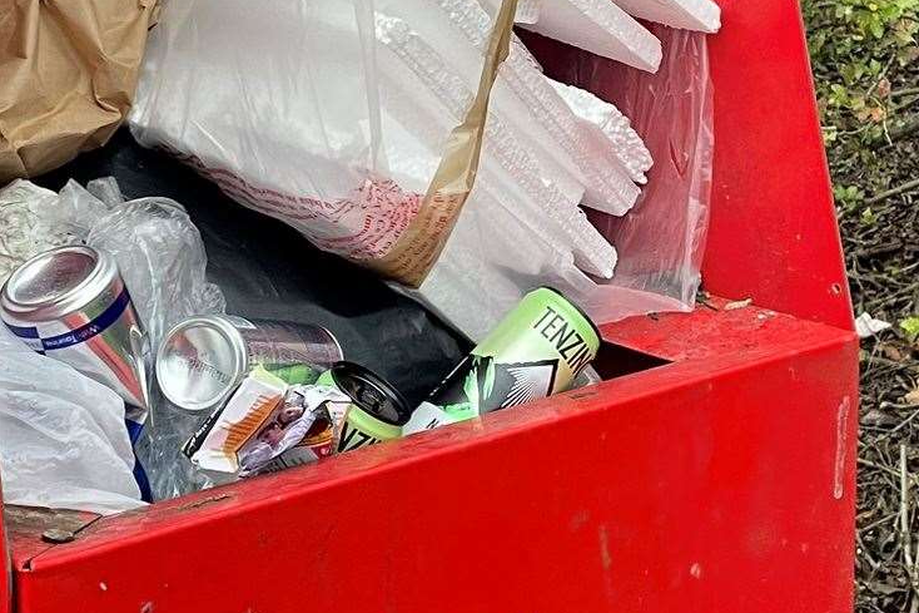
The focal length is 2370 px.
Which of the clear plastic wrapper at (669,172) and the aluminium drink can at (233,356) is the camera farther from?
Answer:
the clear plastic wrapper
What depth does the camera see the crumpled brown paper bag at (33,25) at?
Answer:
about 4.5 ft
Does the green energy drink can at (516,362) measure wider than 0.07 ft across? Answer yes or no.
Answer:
yes
